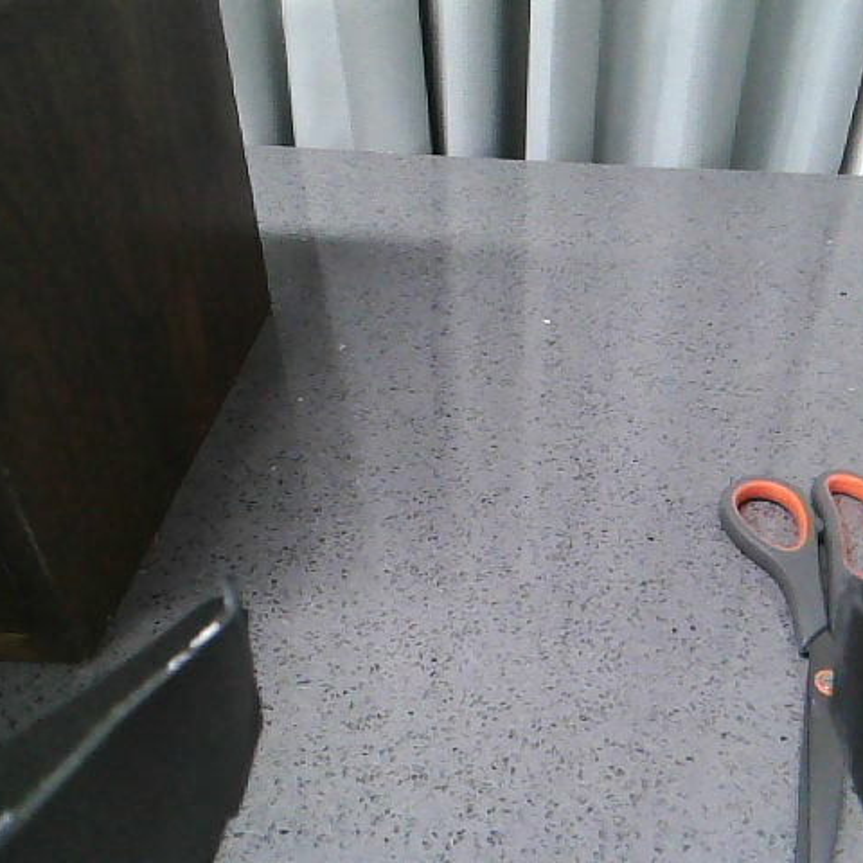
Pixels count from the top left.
The grey-and-orange scissors handle at pixel (795, 565), left of the hand or right of it?
a) left
b) right
b)
What distance along the pointing axis separates the jaws from the grey-and-orange scissors handle at pixel (795, 565)?
a) 15 cm
b) 21 cm
c) 30 cm
d) 11 cm
b)
